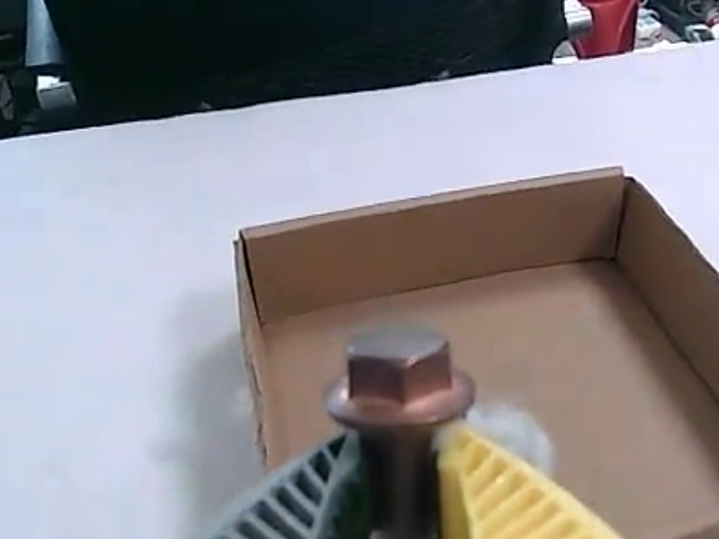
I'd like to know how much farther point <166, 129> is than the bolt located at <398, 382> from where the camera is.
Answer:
In this image, point <166, 129> is behind the bolt located at <398, 382> by roughly 307 mm.
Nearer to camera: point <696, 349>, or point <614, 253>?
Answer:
Weighing point <696, 349> against point <614, 253> for camera distance, the nearer is point <696, 349>.
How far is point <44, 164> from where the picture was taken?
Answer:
Along the camera's viewing axis, point <44, 164> is 402 mm out.
